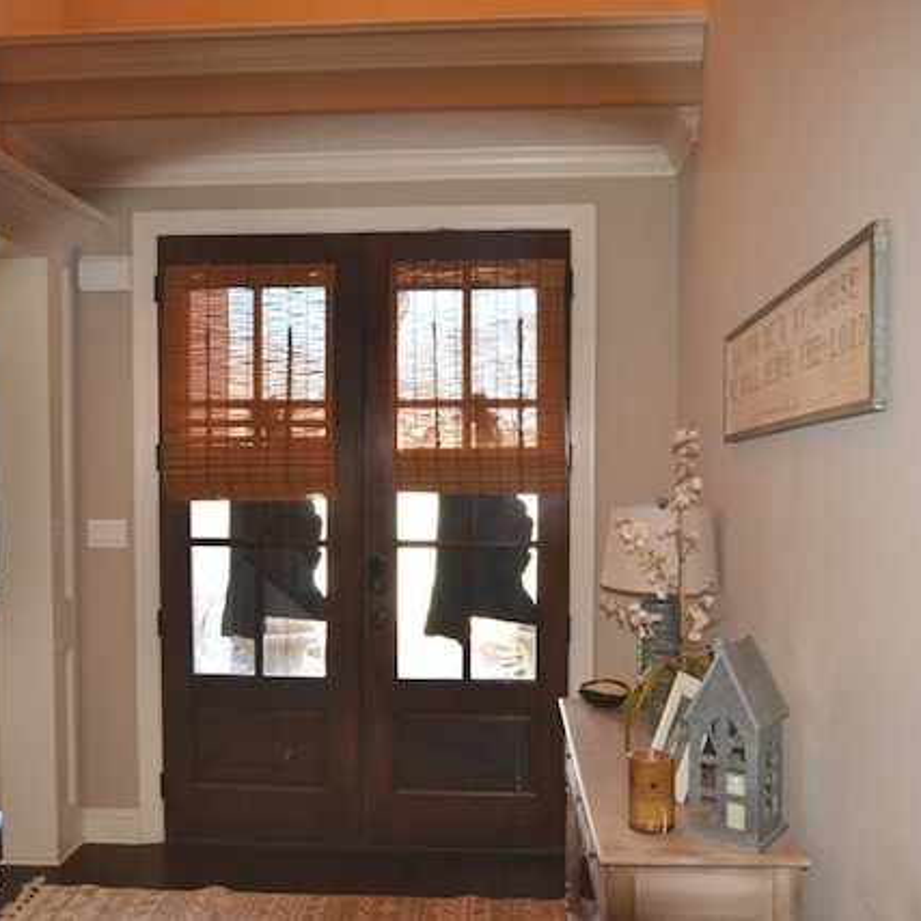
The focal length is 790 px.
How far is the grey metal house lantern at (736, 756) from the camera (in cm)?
140.3
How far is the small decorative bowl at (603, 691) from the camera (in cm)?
222.7
